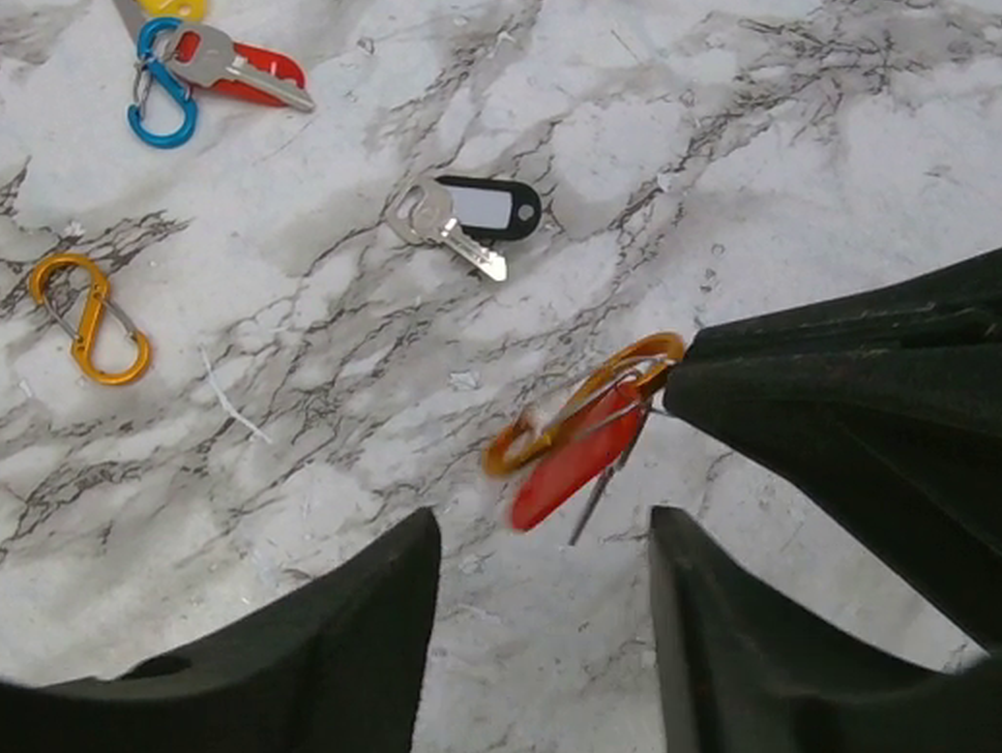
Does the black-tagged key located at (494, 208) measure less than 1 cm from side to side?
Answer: Nope.
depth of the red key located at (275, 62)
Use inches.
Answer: The camera is 11.5 in from the red key located at (275, 62).
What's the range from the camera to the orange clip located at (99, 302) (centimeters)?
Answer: 25.9 cm or so.
